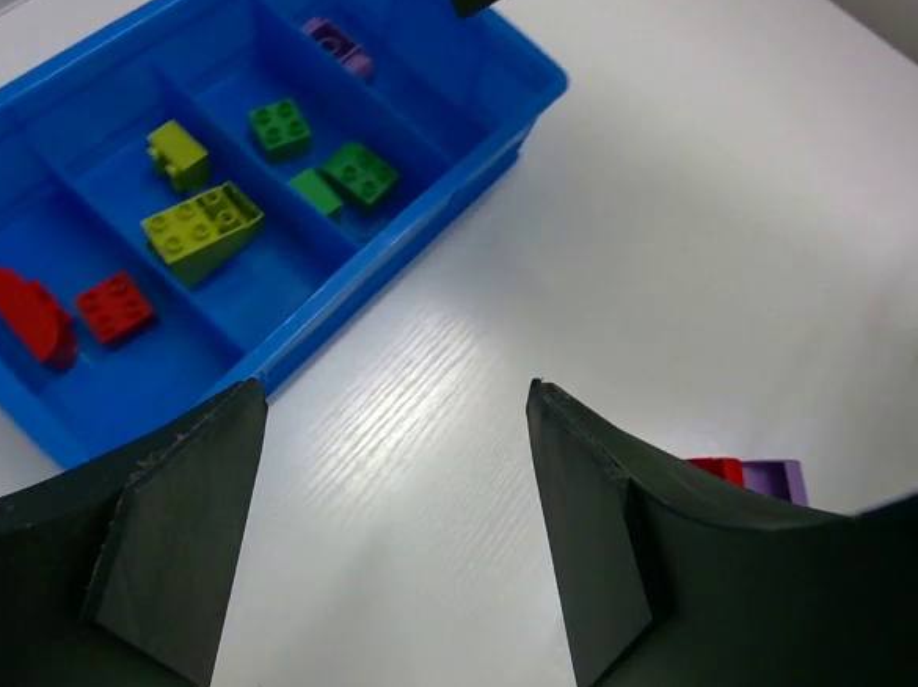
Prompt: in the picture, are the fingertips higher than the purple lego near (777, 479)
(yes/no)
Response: Yes.

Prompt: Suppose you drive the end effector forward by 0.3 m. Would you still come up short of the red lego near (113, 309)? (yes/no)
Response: no

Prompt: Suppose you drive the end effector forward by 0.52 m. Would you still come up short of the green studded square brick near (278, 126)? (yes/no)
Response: no

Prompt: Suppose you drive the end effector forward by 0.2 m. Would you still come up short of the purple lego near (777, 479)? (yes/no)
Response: no

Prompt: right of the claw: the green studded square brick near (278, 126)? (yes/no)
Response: no

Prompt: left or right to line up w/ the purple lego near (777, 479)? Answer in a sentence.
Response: To line up with the purple lego near (777, 479), the gripper must shift right.

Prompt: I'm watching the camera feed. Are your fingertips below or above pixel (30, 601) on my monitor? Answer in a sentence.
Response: In the shot, the fingertips are above pixel (30, 601).

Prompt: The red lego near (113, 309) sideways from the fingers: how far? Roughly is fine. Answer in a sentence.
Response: Measured sideways from the fingers, the position of the red lego near (113, 309) is 16 cm left.

